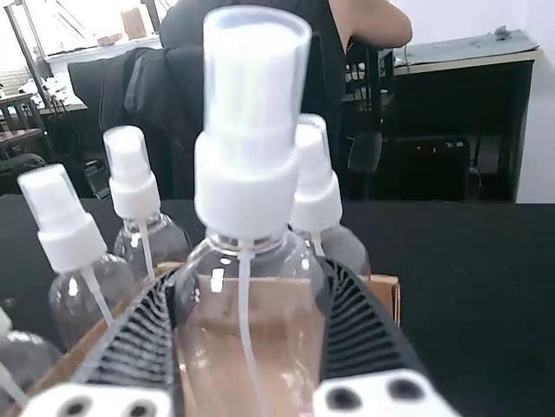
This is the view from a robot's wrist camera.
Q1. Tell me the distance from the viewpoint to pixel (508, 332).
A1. 21.6 centimetres

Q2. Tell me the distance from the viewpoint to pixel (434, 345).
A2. 21.8 centimetres

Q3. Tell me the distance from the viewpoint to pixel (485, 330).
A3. 22.0 centimetres

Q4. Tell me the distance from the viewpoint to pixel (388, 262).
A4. 28.5 centimetres

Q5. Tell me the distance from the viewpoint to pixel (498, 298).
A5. 23.9 centimetres

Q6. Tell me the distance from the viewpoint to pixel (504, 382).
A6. 19.2 centimetres

